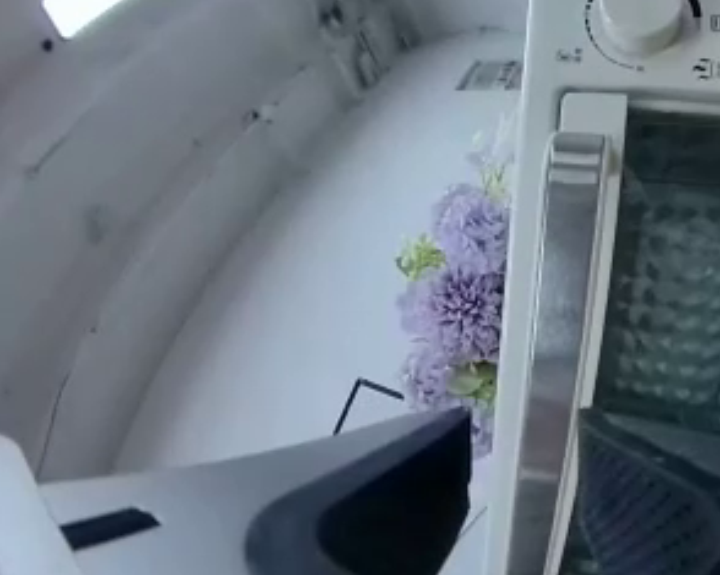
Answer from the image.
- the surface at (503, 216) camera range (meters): 0.17
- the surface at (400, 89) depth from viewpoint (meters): 2.50
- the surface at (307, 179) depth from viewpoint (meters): 2.36
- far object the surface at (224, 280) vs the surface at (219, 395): surface at (224, 280)
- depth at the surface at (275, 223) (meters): 2.27
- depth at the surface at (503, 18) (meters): 2.29
